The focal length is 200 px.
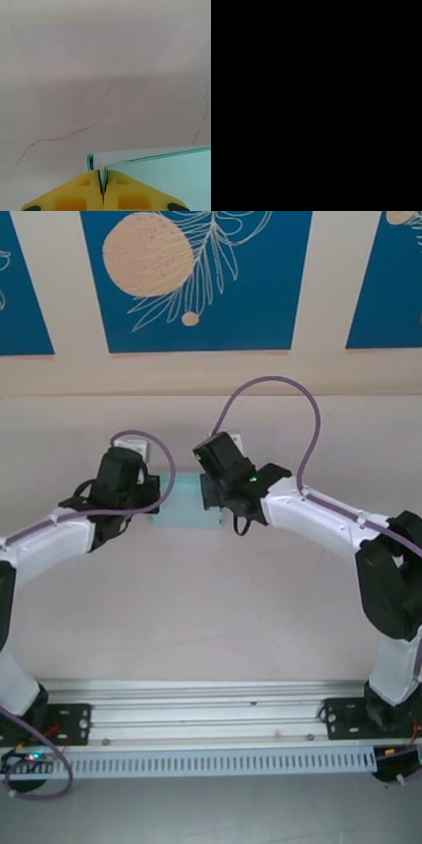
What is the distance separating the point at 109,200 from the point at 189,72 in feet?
0.835

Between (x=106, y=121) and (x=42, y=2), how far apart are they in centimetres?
20.4

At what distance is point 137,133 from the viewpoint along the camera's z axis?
0.230 m

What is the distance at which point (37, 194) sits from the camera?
188mm

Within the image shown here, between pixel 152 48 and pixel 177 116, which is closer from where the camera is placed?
pixel 177 116

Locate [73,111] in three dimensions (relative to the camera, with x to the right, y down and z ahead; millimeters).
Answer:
(-36, 6, 230)

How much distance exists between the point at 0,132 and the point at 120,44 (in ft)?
0.619

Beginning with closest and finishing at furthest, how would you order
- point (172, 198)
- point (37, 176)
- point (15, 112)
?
1. point (172, 198)
2. point (37, 176)
3. point (15, 112)

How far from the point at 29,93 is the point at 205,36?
274 millimetres

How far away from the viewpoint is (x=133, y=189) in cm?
7.3

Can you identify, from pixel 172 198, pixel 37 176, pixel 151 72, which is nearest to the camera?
pixel 172 198

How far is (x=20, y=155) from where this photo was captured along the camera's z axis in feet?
0.660

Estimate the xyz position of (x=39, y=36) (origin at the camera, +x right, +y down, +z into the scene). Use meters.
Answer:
(-0.088, -0.092, 0.269)

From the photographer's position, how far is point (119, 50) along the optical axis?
27.9 centimetres

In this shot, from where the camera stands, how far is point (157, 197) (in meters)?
0.068

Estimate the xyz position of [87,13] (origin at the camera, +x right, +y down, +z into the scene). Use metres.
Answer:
(-0.027, -0.137, 0.301)

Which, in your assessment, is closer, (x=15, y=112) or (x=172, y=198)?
(x=172, y=198)

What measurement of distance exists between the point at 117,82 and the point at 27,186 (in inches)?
6.06

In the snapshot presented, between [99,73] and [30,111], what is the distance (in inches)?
3.72

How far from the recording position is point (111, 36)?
0.288m

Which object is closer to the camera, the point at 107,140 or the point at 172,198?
the point at 172,198

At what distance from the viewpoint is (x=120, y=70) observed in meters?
0.264

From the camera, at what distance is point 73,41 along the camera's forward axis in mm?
273
